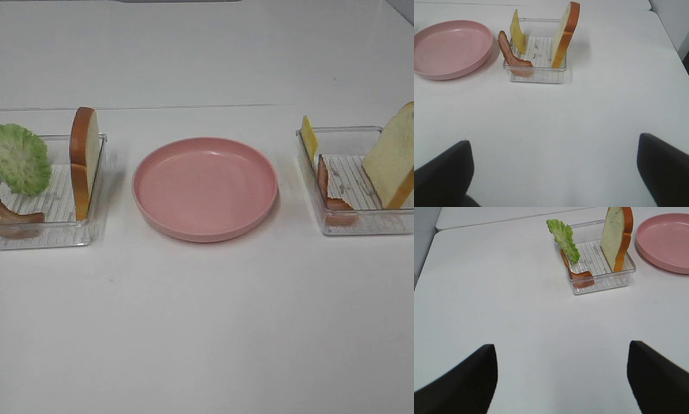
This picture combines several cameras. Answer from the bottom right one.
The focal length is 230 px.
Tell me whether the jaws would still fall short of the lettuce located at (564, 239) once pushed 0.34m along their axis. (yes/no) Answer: yes
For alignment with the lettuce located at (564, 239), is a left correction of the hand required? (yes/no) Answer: no
